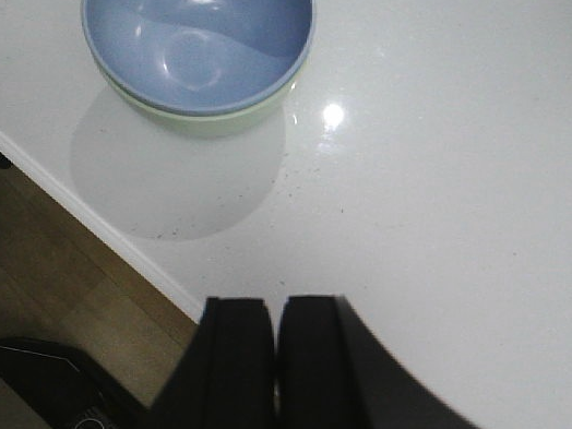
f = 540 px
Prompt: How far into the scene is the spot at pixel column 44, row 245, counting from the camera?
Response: 1.097 meters

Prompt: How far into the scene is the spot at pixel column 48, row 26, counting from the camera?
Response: 0.380 meters

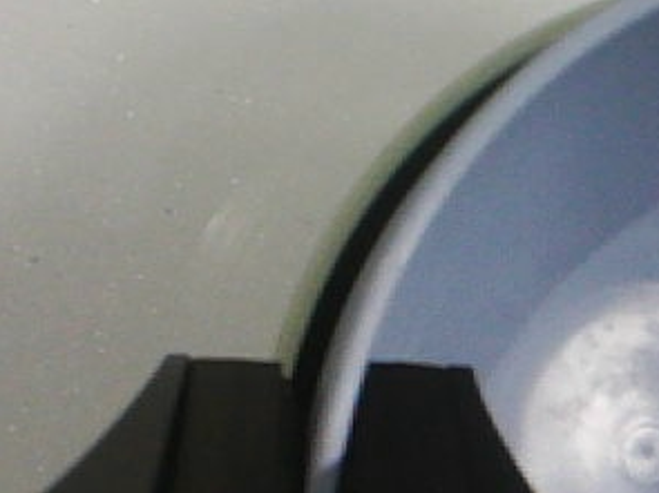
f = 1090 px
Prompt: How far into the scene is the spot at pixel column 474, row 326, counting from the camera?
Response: 0.156 meters

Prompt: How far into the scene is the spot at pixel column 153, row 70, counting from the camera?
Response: 0.181 meters

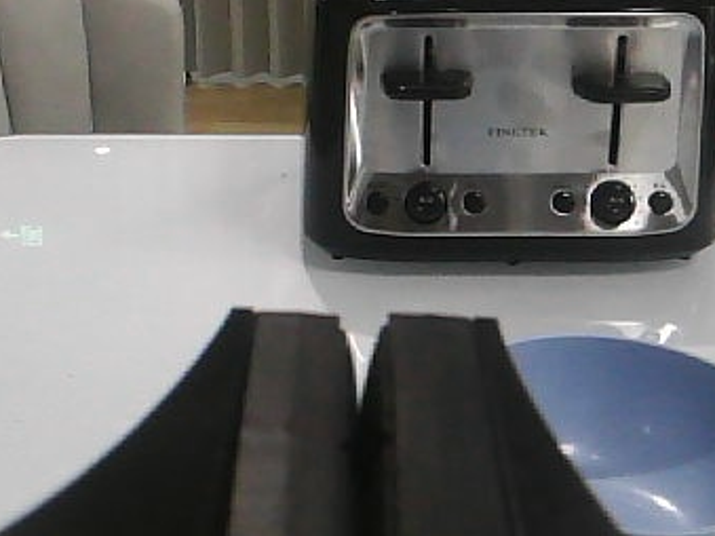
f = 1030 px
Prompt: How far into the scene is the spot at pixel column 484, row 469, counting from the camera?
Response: 0.089 meters

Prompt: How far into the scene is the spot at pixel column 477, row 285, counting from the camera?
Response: 0.636 meters

